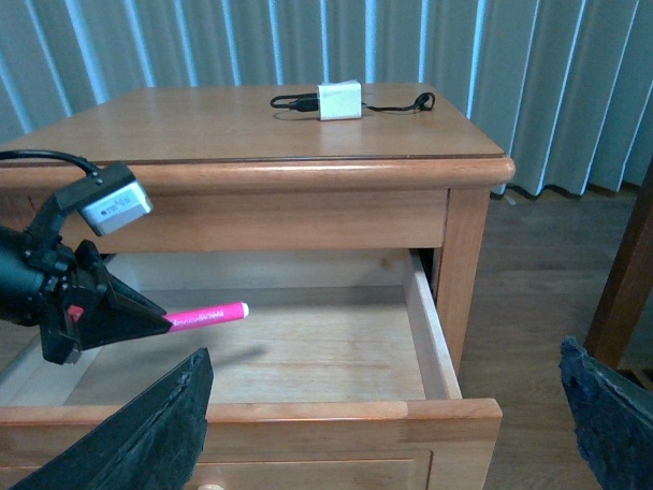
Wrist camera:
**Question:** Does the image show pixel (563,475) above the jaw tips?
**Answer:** No.

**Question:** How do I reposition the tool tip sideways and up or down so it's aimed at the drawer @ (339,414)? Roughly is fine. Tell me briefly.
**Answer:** 11 mm left and 133 mm down, roughly.

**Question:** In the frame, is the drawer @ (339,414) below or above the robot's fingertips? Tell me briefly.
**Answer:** The drawer @ (339,414) appears below the robot's fingertips in the frame.

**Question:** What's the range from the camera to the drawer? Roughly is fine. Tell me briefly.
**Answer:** Roughly 251 mm.

